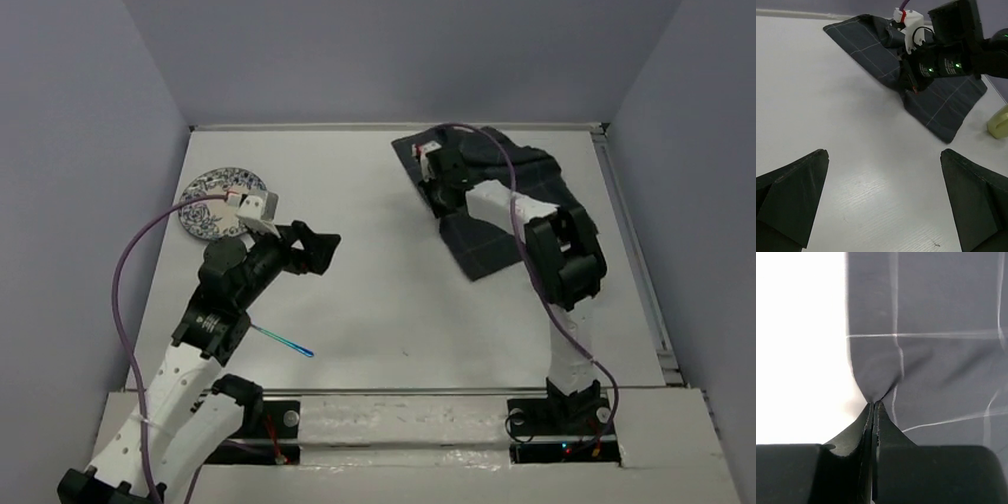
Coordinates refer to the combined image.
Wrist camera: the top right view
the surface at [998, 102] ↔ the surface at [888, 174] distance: 20.9 inches
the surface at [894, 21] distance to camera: 14.8 inches
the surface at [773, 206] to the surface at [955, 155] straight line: 3.8 inches
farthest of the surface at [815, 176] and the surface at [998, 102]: The surface at [998, 102]
